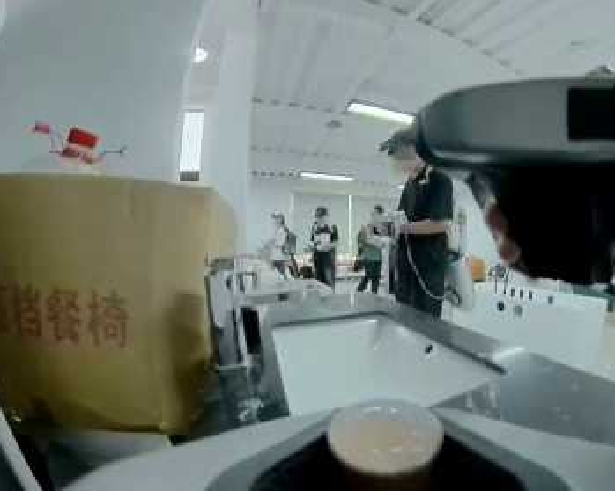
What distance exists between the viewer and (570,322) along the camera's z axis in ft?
4.562

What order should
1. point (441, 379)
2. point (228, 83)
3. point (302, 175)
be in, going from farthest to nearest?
point (302, 175), point (228, 83), point (441, 379)

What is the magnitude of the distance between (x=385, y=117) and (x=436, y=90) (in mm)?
713

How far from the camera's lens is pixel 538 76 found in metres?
1.969

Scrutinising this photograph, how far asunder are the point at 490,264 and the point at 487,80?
4.476 meters

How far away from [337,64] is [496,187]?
123.56 inches

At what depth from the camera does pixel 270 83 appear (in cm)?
305.2

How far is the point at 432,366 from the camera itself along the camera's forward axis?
0.427 m

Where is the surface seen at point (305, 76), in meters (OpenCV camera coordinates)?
(-0.103, -1.910, 2.876)

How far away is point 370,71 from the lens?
2.535m

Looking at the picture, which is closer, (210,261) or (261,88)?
(210,261)

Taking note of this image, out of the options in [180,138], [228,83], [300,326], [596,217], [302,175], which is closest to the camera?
[596,217]

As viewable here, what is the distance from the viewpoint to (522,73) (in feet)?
6.641

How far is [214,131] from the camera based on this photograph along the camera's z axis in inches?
72.39

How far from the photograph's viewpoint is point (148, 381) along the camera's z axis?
0.417 m

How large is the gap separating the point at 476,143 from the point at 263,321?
0.643 m

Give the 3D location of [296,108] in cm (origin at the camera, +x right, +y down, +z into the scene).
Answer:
(-20.6, -186.5, 357.2)

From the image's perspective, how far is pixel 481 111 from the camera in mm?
77

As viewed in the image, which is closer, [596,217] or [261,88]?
[596,217]

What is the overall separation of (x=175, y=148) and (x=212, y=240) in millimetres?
664

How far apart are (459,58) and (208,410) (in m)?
2.920

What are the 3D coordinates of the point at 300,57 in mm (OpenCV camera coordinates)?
(-163, -1908, 2529)

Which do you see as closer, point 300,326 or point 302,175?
point 300,326
